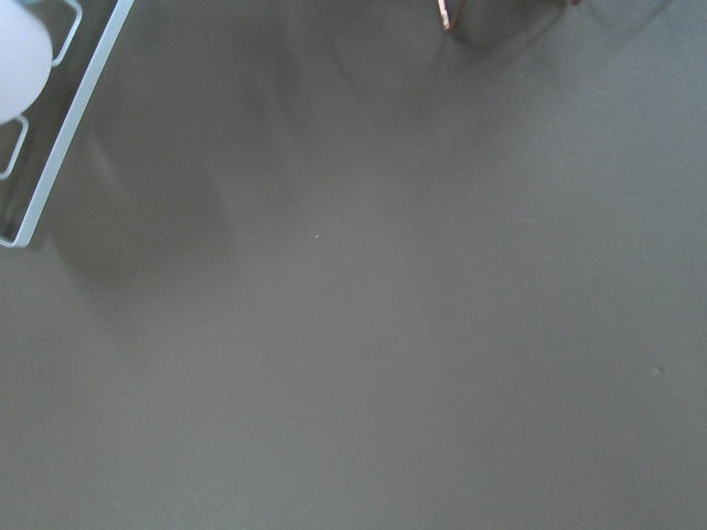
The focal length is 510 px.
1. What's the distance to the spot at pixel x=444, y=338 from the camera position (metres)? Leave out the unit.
0.343
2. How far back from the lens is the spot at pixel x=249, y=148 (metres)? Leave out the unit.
0.347
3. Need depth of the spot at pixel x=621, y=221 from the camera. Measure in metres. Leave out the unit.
0.336
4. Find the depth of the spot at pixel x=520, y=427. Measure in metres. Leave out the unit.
0.341
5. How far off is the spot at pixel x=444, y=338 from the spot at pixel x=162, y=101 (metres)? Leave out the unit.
0.249
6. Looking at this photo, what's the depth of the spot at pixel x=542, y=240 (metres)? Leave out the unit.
0.337
